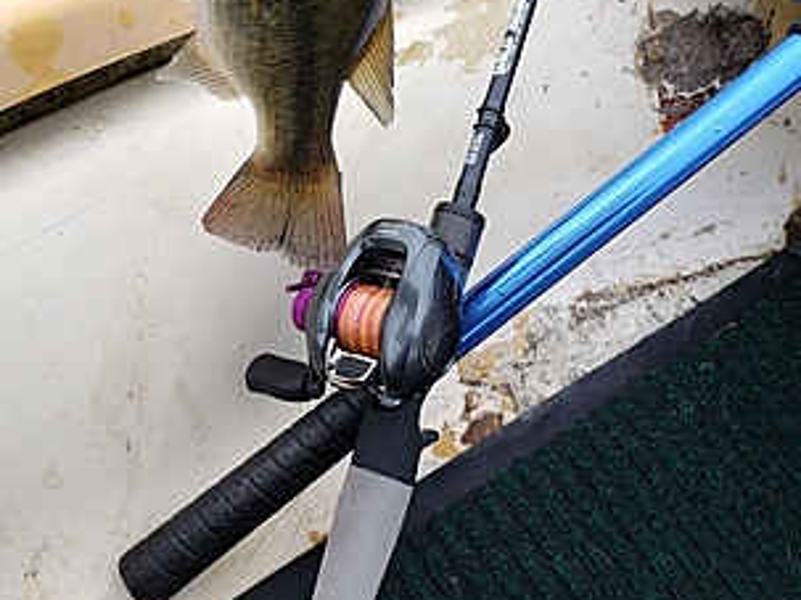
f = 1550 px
Q: Along the viewing direction, how far away is the baitcasting reel in inches? A rough figure will do.
A: 25
